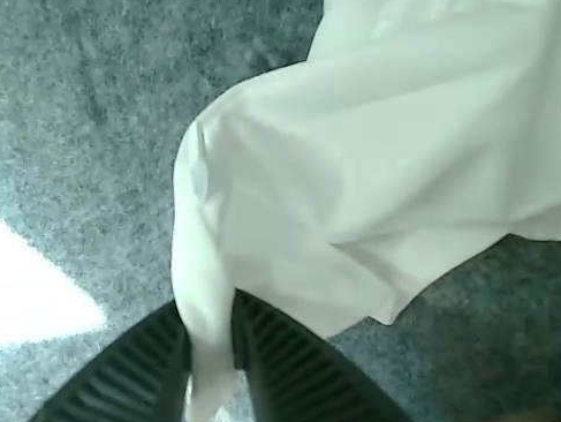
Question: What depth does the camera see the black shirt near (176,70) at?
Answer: No black shirt visible.

Question: what is distance of pixel (101,170) to the camera
Answer: 7.0 inches.

